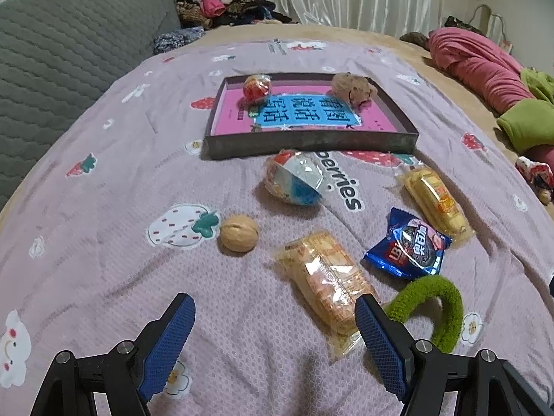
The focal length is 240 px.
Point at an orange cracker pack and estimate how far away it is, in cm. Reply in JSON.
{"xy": [326, 277], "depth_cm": 17.0}
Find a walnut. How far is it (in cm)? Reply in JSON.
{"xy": [239, 233], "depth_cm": 20.8}
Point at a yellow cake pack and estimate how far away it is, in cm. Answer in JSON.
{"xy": [434, 202], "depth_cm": 21.2}
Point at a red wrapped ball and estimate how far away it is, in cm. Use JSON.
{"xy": [256, 88], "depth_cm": 34.9}
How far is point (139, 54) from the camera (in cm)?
75.1
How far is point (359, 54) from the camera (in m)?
0.605
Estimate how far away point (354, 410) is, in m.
0.130
